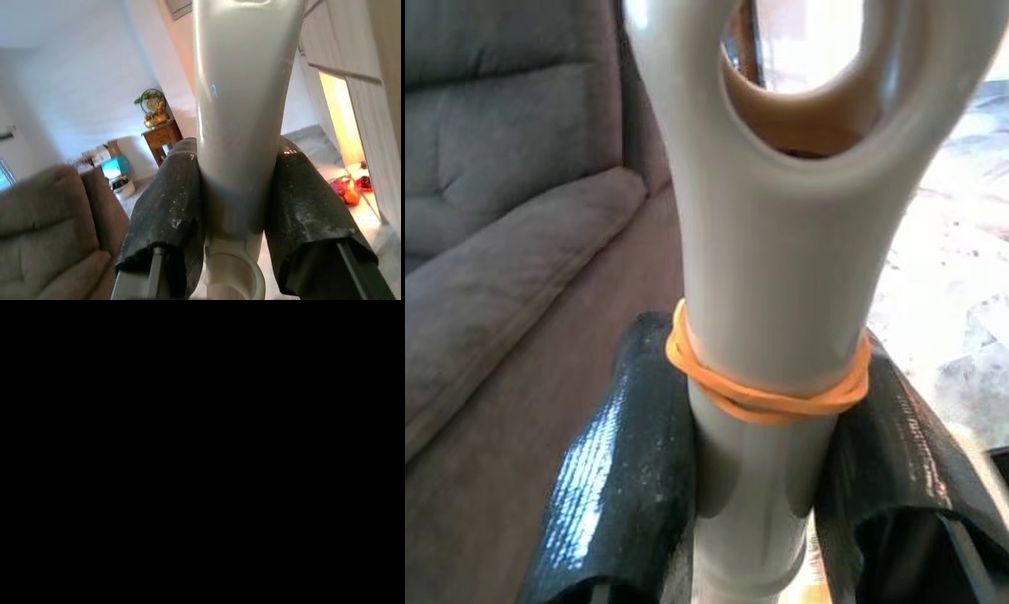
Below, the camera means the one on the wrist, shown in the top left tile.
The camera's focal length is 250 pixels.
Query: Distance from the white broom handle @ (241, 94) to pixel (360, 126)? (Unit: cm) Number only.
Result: 130.4
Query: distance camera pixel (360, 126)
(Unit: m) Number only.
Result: 1.150
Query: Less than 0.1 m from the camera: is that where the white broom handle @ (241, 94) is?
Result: yes
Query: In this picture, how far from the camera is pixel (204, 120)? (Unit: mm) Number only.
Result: 62
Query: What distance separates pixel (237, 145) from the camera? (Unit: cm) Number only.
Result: 6.0
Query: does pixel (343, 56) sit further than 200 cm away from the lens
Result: no
